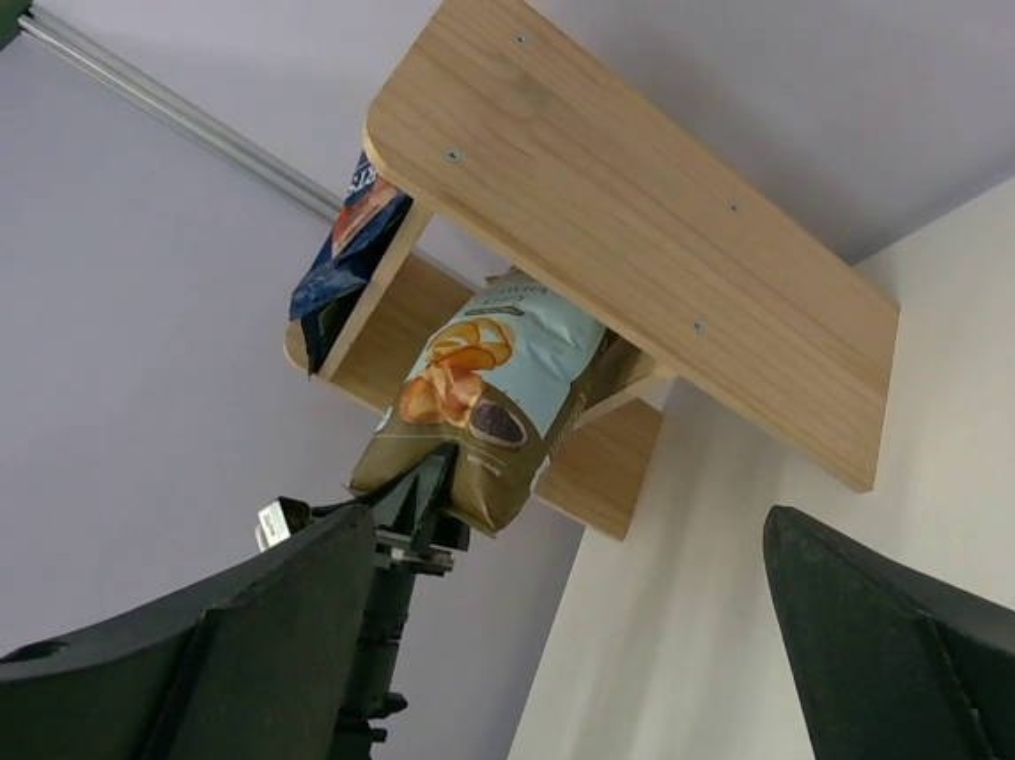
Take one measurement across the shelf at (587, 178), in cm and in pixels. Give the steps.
Real size: about 47.4 cm
Edges: (405, 57), (888, 379)
Size in the image = sqrt((888 - 405)^2 + (379 - 57)^2) = 580 px
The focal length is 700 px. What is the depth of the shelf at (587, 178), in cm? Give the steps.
Distance = focal length * real size / size in the image = 700 * 47.4 / 580 = 57.2 cm
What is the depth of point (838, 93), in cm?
61.9
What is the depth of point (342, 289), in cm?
57.8
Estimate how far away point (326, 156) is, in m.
0.92
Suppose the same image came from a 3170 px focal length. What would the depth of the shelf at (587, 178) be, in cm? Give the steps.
Distance = focal length * real size / size in the image = 3170 * 47.4 / 580 = 259.1 cm
